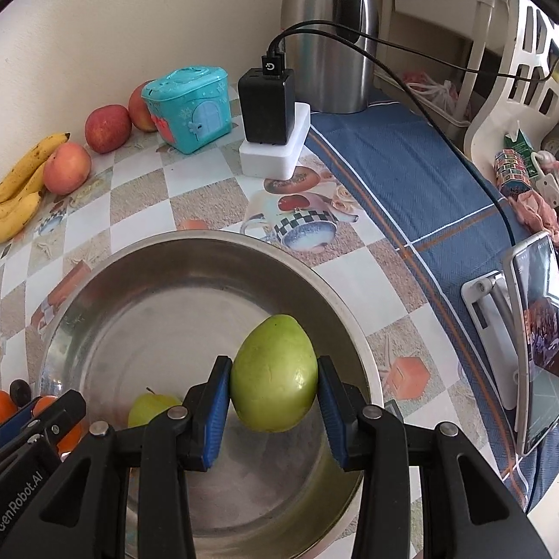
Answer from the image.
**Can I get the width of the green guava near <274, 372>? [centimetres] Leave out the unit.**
3.5

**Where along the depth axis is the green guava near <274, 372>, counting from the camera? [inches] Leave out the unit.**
3.8

